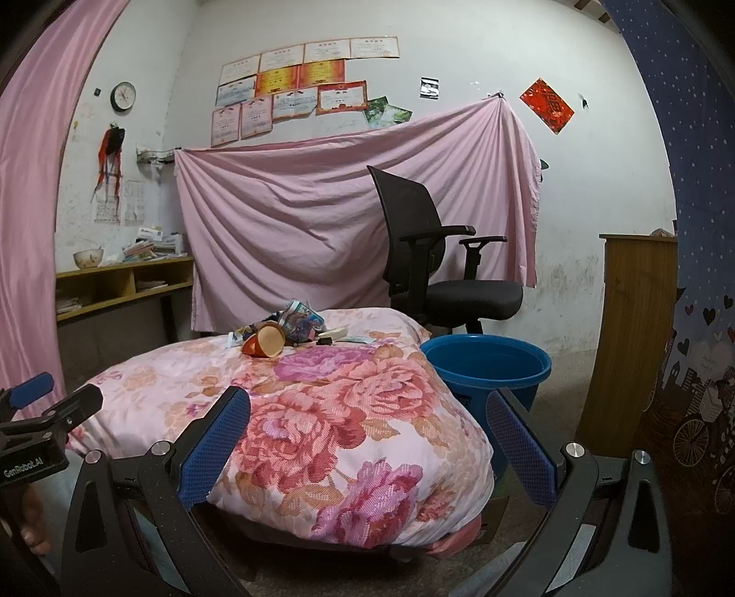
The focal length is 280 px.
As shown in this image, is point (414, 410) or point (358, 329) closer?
point (414, 410)

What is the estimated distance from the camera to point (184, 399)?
283mm

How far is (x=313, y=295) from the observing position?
1.35 meters

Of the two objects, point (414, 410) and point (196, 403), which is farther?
point (196, 403)

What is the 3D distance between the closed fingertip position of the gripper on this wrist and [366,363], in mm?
244

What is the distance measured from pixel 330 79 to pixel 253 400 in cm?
164.9

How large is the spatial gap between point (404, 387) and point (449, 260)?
112.9 cm

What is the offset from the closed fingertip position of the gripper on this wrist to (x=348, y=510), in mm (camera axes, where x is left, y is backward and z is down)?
(12, -30, 106)

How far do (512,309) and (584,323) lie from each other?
1100 mm

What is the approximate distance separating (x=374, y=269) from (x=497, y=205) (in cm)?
71.8

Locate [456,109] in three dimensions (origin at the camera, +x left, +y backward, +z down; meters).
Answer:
(-0.481, -1.162, -1.035)

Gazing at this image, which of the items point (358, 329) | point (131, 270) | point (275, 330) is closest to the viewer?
point (275, 330)

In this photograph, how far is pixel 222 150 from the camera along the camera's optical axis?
4.029 feet

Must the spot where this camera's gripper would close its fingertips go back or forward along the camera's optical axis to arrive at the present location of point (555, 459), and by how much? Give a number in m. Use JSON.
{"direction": "back", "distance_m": 0.072}

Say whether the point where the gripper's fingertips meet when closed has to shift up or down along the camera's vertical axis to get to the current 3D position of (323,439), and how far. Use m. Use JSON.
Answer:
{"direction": "down", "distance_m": 0.076}

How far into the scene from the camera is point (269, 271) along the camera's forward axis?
4.394ft

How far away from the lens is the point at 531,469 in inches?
2.58

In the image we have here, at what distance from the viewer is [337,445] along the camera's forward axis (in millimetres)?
210

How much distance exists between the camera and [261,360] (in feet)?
1.25

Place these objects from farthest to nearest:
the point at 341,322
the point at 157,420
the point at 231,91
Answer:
the point at 231,91 → the point at 341,322 → the point at 157,420

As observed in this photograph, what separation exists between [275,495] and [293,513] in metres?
0.02

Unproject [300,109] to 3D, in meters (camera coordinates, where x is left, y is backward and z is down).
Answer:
(0.349, -1.237, -1.070)

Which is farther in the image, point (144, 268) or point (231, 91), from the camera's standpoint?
point (231, 91)

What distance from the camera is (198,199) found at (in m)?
1.25

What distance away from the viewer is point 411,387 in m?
0.30

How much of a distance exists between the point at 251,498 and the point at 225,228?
1387 millimetres

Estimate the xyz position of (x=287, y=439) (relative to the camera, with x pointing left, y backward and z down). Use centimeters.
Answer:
(6.7, -21.8, 11.5)
